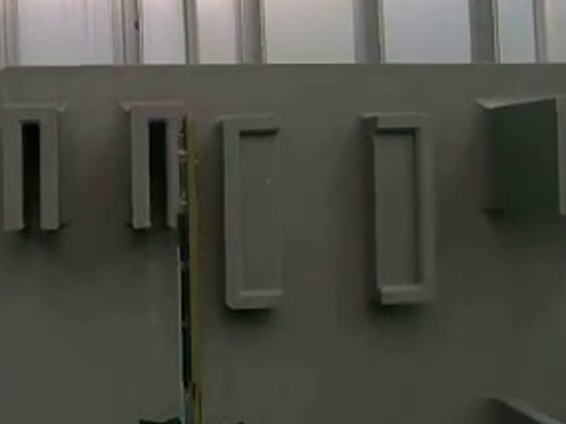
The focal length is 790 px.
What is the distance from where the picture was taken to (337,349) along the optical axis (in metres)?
0.260

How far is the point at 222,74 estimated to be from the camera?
24.7 centimetres

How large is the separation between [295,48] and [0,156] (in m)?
0.101

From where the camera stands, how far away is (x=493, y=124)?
0.264m

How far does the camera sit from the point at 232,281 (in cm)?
24.0

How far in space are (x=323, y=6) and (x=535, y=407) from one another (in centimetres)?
14.7

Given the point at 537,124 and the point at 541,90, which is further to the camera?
the point at 541,90

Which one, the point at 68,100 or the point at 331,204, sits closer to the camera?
the point at 68,100

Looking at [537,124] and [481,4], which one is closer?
[537,124]

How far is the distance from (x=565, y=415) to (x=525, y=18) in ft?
0.429

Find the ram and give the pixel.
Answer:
[186,263]

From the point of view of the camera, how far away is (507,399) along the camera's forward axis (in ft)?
0.884

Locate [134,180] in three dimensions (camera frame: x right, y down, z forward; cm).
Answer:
(-4.3, -0.9, 22.6)

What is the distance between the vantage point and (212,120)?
9.61 inches

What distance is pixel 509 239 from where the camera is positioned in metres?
0.272

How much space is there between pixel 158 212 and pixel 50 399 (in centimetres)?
6.7

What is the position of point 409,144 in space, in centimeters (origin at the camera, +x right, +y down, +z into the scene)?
(3.8, -2.1, 25.4)

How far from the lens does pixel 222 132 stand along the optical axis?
0.780 feet
